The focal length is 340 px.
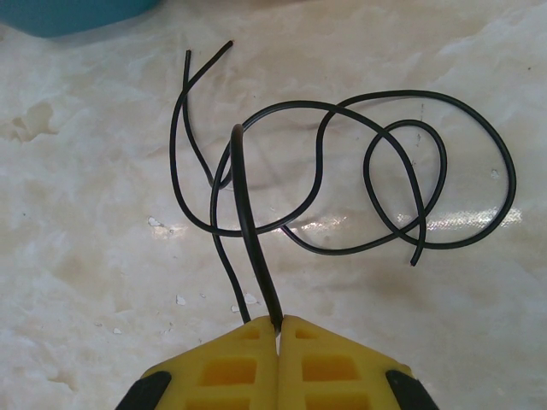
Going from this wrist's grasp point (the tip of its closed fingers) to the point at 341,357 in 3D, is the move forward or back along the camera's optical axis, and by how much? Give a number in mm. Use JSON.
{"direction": "back", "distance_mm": 23}

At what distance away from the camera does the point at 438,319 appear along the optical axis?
0.177 m

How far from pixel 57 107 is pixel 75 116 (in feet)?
0.062

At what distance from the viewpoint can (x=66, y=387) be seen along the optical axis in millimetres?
241

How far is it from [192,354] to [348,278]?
0.133 meters

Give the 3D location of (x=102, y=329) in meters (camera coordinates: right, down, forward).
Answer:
(-0.120, 0.084, 0.233)

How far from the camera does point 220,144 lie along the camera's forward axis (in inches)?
8.32

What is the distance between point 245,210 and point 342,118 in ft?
0.417

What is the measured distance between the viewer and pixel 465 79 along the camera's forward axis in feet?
0.574

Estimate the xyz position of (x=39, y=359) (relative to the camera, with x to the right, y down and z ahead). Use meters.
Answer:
(-0.174, 0.112, 0.247)

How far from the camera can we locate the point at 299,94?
0.198 m

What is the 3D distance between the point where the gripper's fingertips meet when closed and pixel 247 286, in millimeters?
114

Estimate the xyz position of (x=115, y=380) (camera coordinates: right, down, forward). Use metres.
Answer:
(-0.109, 0.119, 0.230)

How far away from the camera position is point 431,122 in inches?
7.06

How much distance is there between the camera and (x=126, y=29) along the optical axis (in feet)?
0.759

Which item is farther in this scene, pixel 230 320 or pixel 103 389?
pixel 103 389

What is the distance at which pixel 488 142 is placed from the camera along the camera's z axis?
0.172 meters

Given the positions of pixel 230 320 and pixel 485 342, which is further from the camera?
pixel 230 320

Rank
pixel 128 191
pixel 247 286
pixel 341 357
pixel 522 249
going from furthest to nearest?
pixel 128 191
pixel 247 286
pixel 522 249
pixel 341 357

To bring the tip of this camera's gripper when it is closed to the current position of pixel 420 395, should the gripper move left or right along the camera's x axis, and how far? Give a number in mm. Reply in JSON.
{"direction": "right", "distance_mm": 24}

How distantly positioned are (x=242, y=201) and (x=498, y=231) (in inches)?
5.90

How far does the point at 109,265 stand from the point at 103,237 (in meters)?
0.020

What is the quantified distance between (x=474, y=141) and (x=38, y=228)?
0.971 feet

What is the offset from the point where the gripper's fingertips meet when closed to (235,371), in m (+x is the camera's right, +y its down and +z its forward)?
(-0.009, 0.000, -0.021)

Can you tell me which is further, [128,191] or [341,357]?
[128,191]

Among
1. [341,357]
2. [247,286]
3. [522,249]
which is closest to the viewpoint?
[341,357]

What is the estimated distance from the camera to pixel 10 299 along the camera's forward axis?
25.6 centimetres
